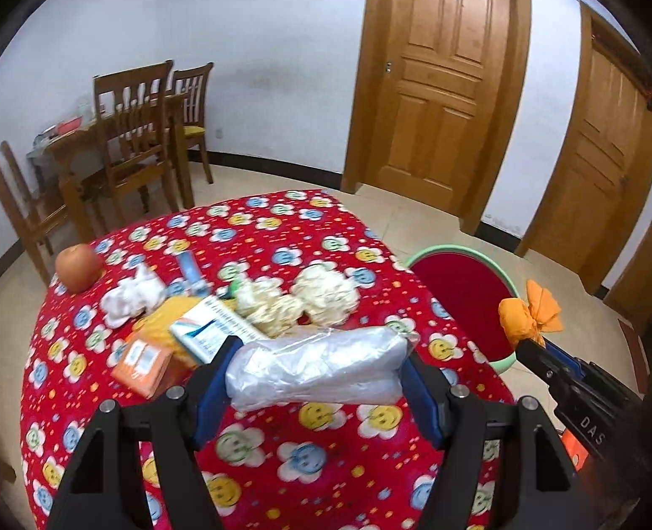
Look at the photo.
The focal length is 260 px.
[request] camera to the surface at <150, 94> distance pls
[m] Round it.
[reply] around 0.75 metres
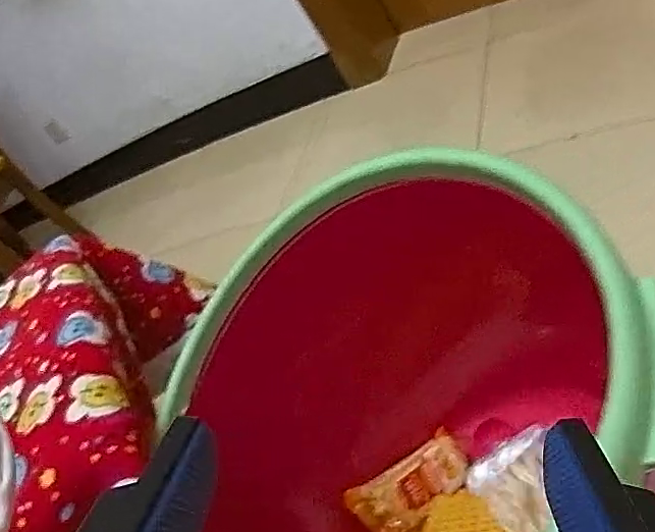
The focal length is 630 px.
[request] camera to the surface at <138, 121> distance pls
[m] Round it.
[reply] around 2.02 metres
